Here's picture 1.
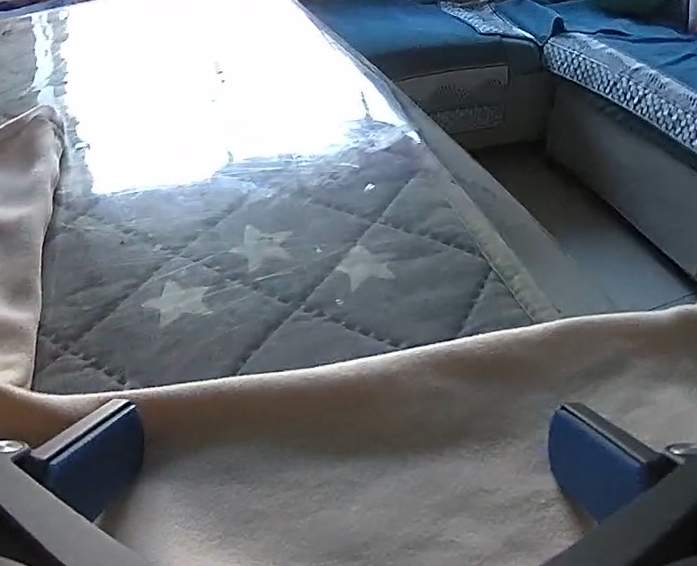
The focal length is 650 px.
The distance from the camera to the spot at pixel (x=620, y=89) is 1327 mm.
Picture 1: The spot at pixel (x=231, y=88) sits 358 mm from the camera.
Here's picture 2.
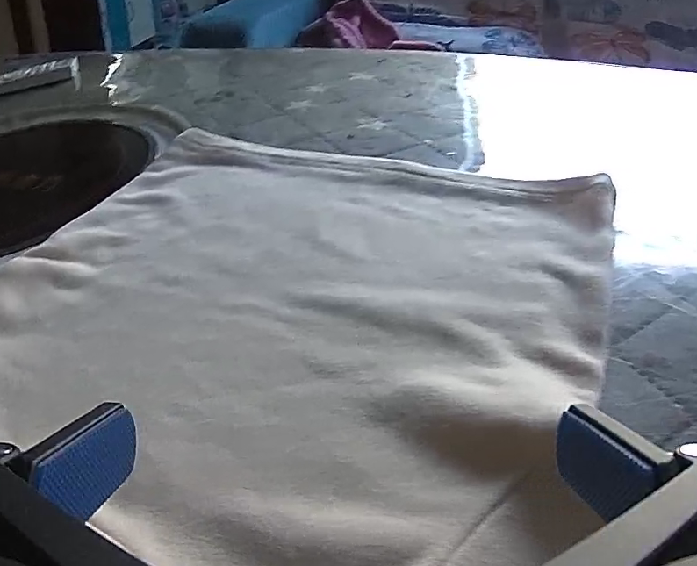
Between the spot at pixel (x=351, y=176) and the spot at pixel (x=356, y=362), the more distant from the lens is the spot at pixel (x=351, y=176).
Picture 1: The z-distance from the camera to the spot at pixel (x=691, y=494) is 76 mm.
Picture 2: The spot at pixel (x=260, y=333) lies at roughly 267 mm from the camera.
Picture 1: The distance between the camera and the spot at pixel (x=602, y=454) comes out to 110 mm.
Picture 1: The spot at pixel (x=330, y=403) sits 171 mm from the camera.
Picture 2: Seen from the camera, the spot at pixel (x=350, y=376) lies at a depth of 242 mm.
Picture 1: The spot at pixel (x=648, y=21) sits 1653 mm from the camera.
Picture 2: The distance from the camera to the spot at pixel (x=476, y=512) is 184 mm.
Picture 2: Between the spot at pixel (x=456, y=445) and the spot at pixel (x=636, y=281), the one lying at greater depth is the spot at pixel (x=636, y=281).
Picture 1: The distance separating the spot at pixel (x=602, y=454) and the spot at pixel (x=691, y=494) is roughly 34 mm.
